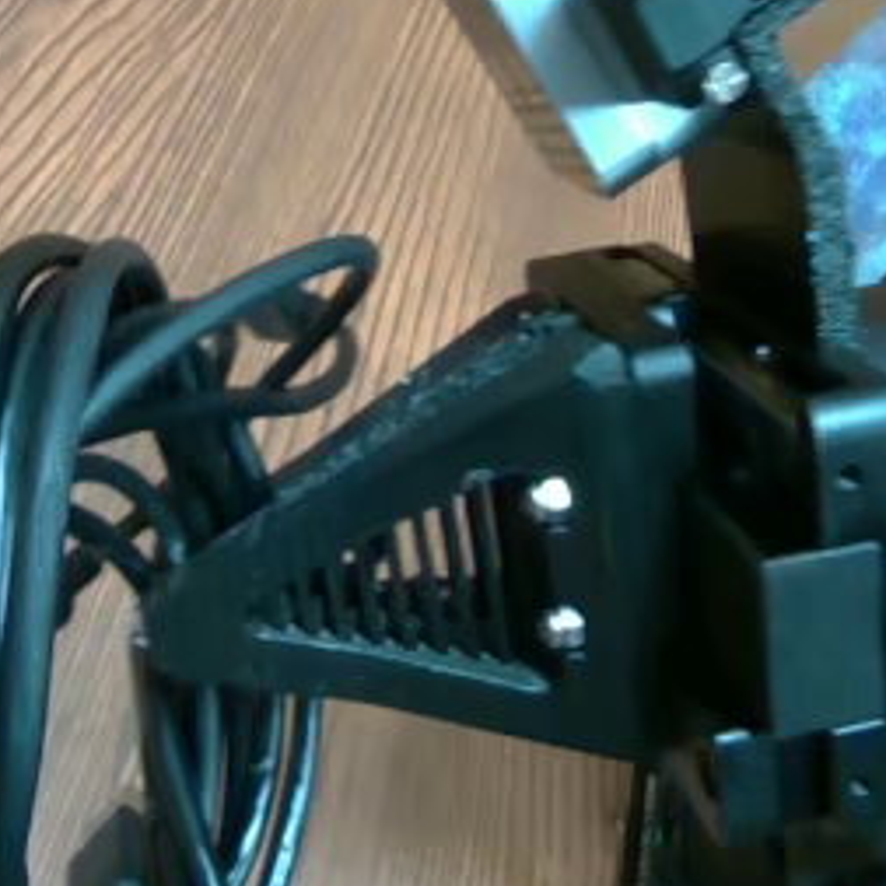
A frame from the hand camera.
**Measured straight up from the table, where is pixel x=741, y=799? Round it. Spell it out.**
twenty-eight centimetres

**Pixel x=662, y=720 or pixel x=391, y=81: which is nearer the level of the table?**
pixel x=391, y=81

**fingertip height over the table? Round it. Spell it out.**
thirty-two centimetres

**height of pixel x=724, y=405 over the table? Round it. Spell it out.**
thirty centimetres

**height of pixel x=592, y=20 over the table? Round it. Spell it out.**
thirty-two centimetres

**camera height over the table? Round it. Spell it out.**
forty centimetres

